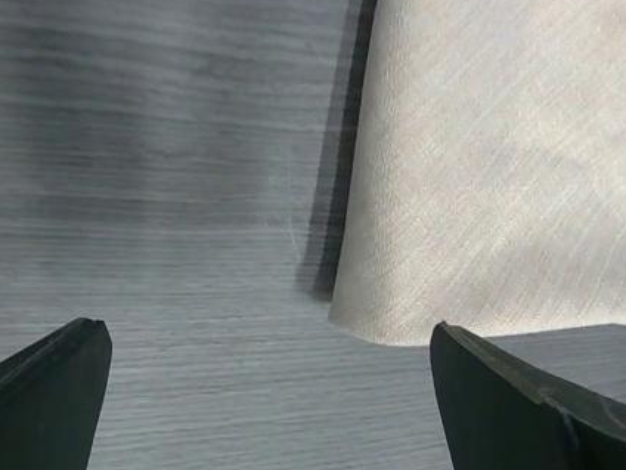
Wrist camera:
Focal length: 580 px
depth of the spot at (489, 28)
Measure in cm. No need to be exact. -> ~21 centimeters
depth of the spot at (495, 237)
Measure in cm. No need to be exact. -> ~23 centimeters
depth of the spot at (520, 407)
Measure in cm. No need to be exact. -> ~10 centimeters
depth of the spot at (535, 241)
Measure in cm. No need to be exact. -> ~24 centimeters
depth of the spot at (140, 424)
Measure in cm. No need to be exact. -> ~20 centimeters
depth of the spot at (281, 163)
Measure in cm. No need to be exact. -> ~19 centimeters
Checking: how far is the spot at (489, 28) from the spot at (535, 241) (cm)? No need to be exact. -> ~9 centimeters
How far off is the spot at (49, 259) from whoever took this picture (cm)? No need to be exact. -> ~17 centimeters
